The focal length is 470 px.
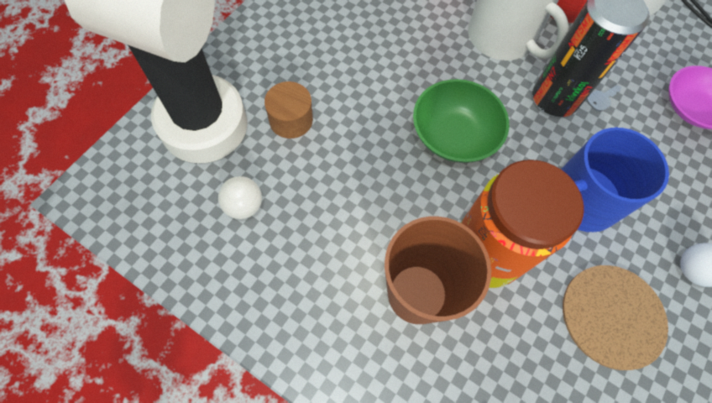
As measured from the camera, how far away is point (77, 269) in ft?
3.883

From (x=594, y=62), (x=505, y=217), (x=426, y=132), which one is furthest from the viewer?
(x=426, y=132)

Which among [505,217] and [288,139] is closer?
[505,217]

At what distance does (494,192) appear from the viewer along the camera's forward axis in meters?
0.336

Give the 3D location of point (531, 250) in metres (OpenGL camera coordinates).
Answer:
(0.125, -0.035, -0.338)

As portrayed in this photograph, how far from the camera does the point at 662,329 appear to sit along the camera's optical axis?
0.427 metres

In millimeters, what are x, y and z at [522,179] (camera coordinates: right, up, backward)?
(120, 16, -340)

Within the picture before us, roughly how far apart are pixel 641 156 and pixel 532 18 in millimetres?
174

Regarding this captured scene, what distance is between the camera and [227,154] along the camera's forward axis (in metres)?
0.478

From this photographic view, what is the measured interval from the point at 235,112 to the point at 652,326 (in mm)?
435

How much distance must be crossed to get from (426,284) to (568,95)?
239 millimetres

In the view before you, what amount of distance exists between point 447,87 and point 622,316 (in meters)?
0.275

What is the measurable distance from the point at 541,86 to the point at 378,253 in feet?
0.813

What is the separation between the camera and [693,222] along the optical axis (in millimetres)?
473

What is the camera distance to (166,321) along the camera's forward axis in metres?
1.142

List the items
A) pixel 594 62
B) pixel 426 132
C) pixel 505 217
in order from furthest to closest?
pixel 426 132
pixel 594 62
pixel 505 217

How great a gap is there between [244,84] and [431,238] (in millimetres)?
275

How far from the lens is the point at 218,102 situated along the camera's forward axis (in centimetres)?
45.0

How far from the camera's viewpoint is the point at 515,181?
0.339m

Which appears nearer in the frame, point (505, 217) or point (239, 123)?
point (505, 217)

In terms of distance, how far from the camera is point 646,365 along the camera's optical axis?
1.358 ft

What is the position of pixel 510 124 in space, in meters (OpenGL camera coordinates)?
(0.167, 0.083, -0.511)

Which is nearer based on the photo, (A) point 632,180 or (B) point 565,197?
(B) point 565,197
